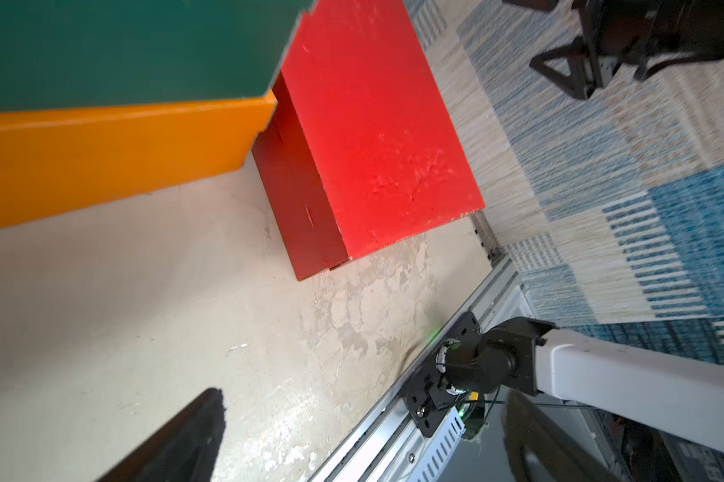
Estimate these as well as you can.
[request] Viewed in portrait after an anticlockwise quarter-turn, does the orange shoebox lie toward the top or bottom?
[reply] bottom
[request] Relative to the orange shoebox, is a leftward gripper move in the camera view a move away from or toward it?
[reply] toward
